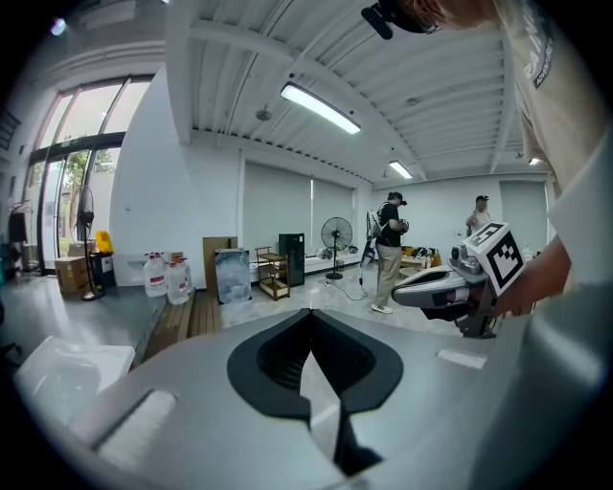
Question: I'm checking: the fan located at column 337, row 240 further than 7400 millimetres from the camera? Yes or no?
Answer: No

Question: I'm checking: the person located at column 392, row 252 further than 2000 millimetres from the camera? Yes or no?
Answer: No

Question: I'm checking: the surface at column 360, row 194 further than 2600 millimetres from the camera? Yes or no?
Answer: Yes

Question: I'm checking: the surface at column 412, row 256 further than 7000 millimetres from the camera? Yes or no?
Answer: No

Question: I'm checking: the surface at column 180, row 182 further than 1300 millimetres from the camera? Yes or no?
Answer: Yes

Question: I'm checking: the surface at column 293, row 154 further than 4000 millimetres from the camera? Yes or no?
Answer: No

